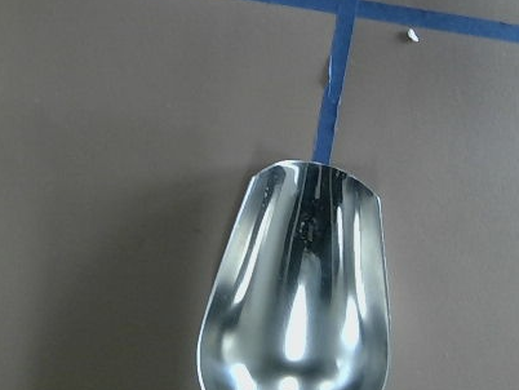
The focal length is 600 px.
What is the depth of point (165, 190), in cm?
33.6
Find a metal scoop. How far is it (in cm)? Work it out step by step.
Pixel: (293, 337)
Endpoints: (215, 283), (389, 337)
Span in the image = sqrt((389 - 215)^2 + (337 - 283)^2) = 182 px
Real span: about 9.5 cm
Distance = focal length * real span / span in the image = 600 * 9.5 / 182 = 31.3 cm
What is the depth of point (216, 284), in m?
0.312
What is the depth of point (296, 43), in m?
0.331
